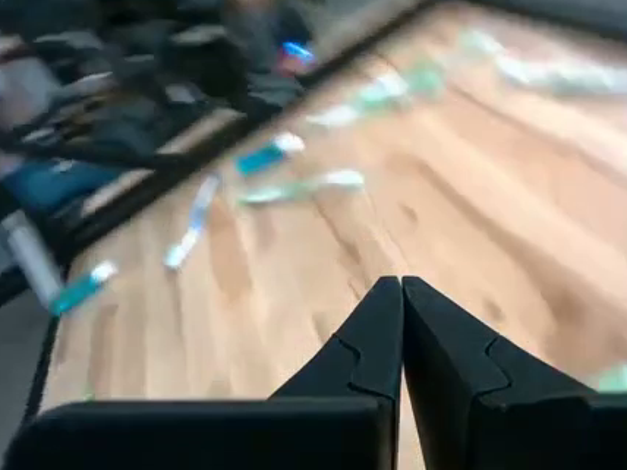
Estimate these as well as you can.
The distance from the camera to point <43, 394> is 56 cm.
Between point <239, 204> and point <359, 166>, the one closer to the camera is point <359, 166>.
Of point <614, 135> and point <481, 375>, nearest the camera position is point <481, 375>.
Straight-line distance, point <481, 375> to point <614, 135>: 41 cm.
In camera coordinates, point <469, 196> has a depth of 43 cm.
The z-distance from the camera to point <167, 40> is 54 cm.
